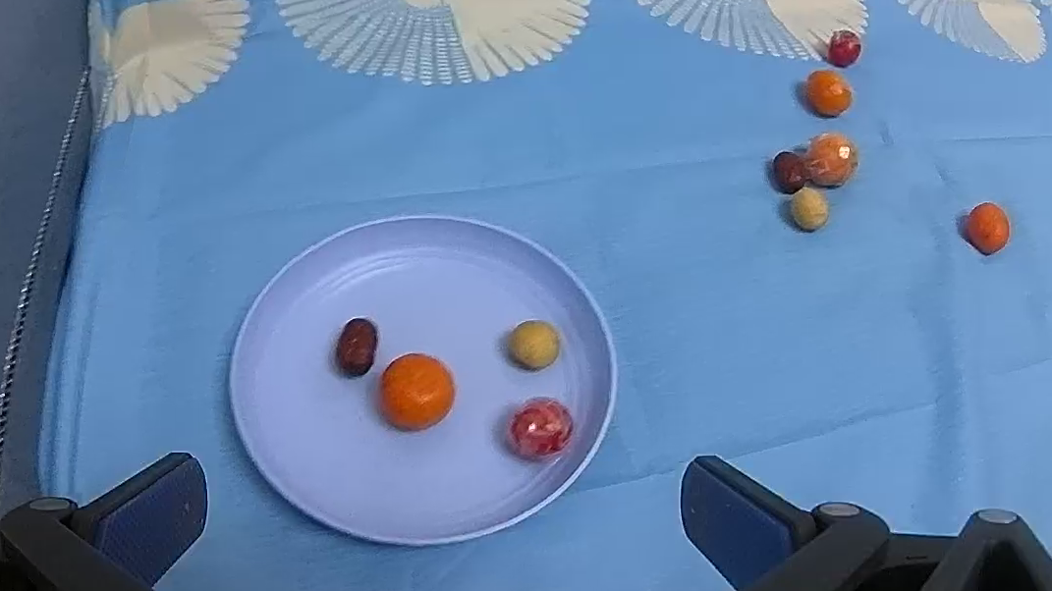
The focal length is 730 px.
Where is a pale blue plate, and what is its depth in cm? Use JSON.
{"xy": [275, 415], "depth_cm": 36.7}
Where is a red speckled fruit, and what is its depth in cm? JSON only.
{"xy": [540, 427], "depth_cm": 34.4}
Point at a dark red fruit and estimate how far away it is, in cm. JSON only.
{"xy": [356, 347], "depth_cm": 38.1}
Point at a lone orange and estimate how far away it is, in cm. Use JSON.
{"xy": [987, 226], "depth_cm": 42.5}
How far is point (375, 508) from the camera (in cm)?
34.3
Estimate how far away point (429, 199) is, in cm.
47.7
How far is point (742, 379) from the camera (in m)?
0.39
